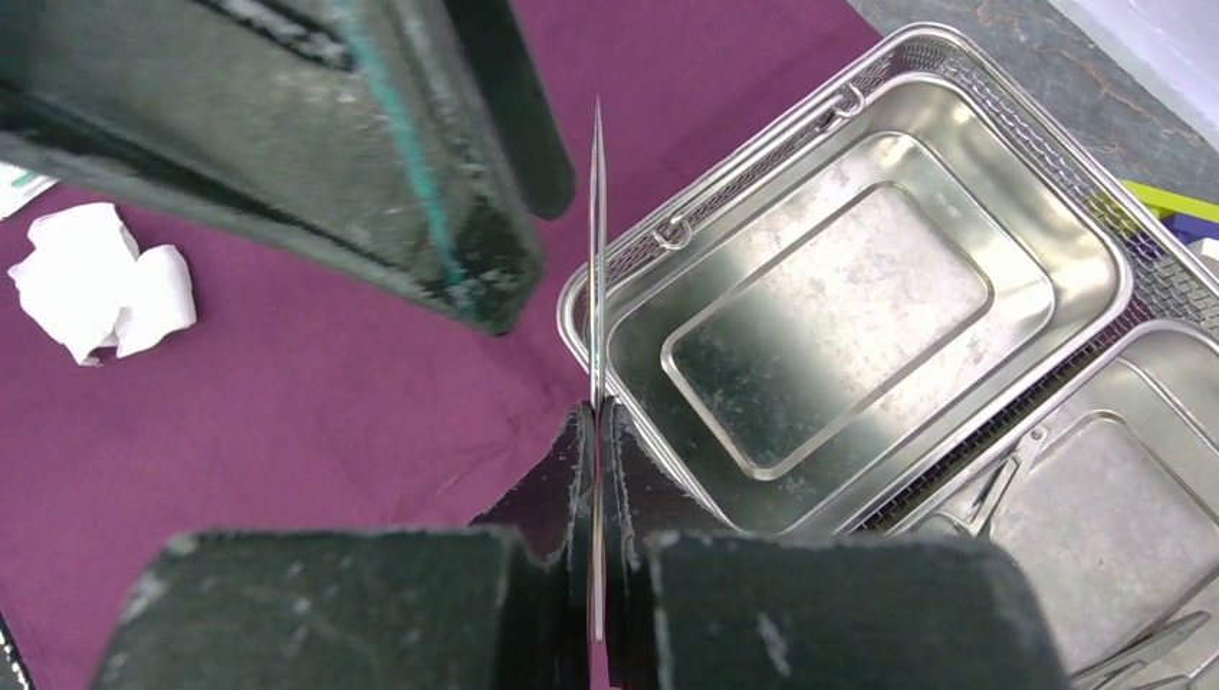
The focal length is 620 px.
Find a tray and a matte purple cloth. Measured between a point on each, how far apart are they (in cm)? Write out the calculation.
Tray: pixel (877, 281), depth ≈ 34.4 cm
Matte purple cloth: pixel (328, 410), depth ≈ 34.9 cm
Gap across the image ≈ 31.6 cm
Depth gap = 34.9 − 34.4 = 0.5 cm
Total distance = √(gap across the image² + depth gap²) = √(31.6² + 0.5²) = 31.6 cm
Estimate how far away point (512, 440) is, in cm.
34.1
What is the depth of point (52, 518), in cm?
34.3
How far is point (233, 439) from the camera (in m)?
0.348
